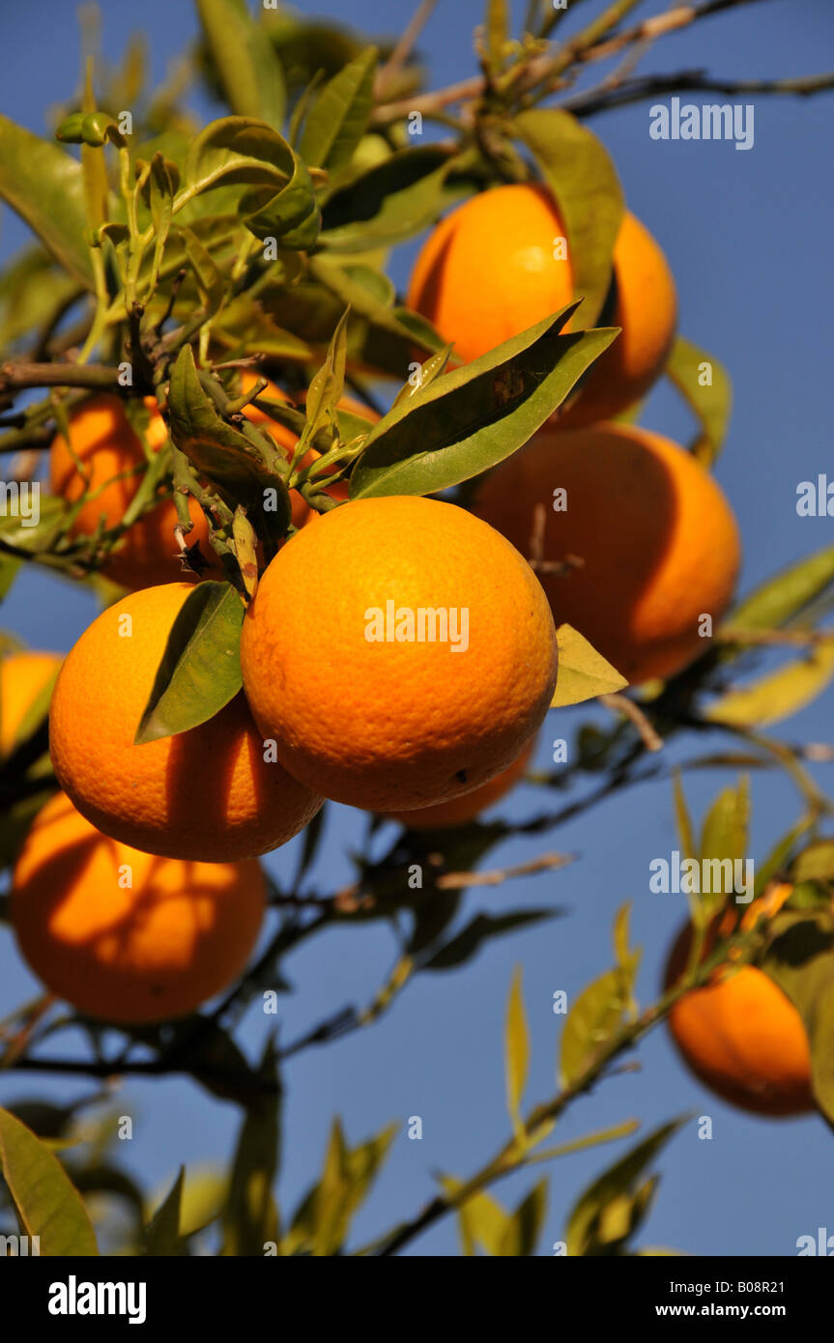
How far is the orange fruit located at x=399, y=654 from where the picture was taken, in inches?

16.7

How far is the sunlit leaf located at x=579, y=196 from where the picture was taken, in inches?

23.1

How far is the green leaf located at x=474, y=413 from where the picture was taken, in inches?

17.8

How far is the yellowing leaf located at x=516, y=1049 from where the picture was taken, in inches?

26.5

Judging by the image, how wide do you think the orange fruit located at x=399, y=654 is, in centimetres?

6.9

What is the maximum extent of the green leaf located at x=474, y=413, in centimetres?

7.2

